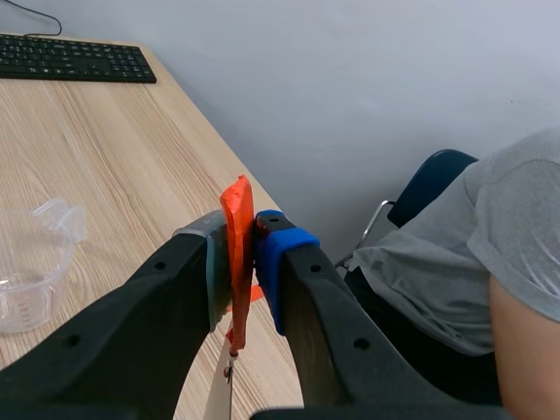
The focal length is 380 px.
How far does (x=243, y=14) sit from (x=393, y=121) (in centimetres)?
41.0

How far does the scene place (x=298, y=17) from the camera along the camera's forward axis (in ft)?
2.553

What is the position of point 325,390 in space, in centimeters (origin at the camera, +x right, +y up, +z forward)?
(0.8, -3.3, 6.8)

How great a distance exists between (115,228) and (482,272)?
1.906 feet

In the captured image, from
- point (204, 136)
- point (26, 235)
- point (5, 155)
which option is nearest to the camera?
point (26, 235)

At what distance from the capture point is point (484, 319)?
0.673 meters

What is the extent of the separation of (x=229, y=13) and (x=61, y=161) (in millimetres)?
470

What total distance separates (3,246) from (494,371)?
2.641ft

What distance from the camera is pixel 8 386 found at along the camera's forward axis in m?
0.053

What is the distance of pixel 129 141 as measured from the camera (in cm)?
60.8

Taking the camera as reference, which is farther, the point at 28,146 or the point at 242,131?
the point at 242,131

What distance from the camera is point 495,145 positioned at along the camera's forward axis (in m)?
0.911

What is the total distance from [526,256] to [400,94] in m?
0.486

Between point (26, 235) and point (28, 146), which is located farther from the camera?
point (28, 146)

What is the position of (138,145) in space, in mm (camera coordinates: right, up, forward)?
(-225, 103, 610)

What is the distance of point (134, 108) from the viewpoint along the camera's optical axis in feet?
2.205

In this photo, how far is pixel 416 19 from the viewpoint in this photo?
75.9 cm

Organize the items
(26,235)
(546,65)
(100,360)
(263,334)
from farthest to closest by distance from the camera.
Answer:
1. (546,65)
2. (263,334)
3. (26,235)
4. (100,360)

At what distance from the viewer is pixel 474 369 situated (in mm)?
719

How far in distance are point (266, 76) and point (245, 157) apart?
226 millimetres

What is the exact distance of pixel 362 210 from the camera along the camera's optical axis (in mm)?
1075

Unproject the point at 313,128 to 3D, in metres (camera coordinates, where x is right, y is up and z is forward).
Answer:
(0.082, 0.198, 0.932)

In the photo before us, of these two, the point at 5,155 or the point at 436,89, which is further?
the point at 436,89
